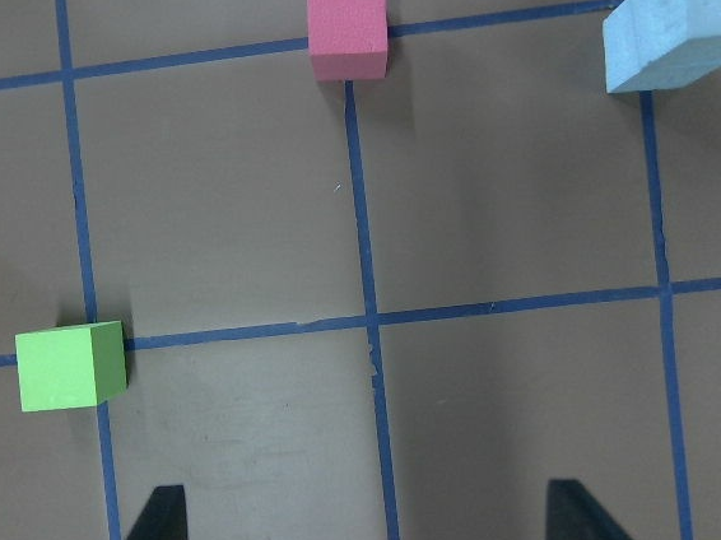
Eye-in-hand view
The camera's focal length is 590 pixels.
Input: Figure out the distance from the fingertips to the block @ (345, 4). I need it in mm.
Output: 382 mm
